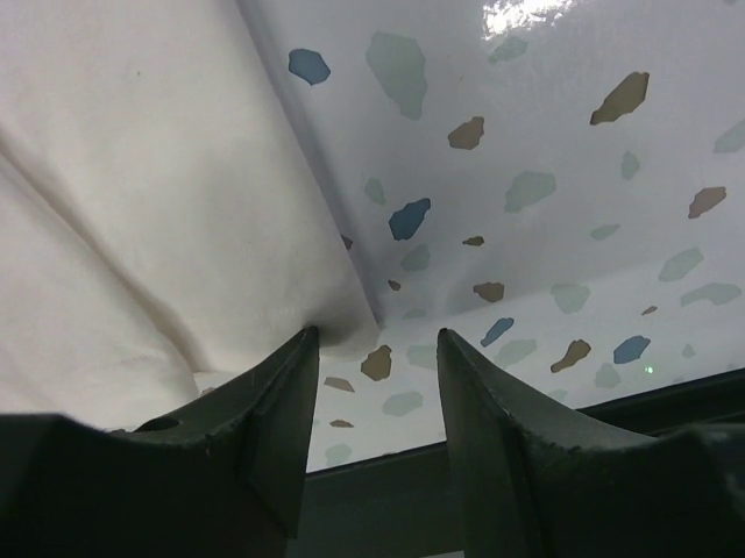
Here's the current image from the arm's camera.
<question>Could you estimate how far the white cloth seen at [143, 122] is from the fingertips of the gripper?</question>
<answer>91 mm</answer>
